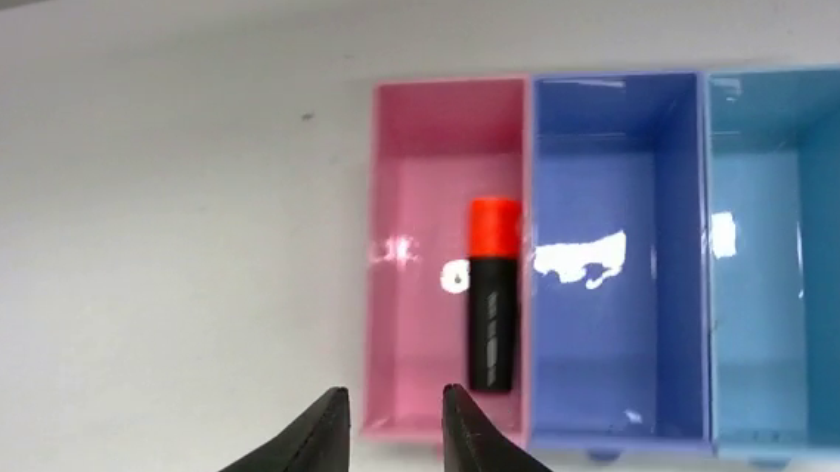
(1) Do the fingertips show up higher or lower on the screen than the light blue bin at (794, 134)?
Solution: lower
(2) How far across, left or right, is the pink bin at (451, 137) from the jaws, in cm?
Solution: right: 2.5cm
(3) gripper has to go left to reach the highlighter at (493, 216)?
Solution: no
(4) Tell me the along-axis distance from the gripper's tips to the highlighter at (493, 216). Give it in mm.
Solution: 159mm
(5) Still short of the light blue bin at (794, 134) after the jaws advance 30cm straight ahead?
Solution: no
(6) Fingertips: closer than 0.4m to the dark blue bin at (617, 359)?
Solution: yes
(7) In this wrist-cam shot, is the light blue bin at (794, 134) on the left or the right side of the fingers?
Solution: right
